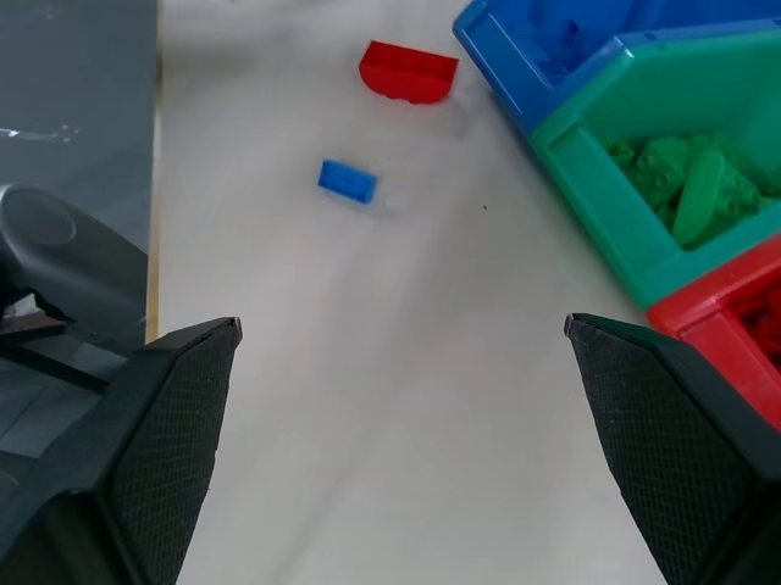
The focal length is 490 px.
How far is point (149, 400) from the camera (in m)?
0.065
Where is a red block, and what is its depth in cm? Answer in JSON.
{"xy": [413, 76], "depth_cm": 31.2}
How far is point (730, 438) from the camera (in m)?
0.059
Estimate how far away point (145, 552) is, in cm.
6.2
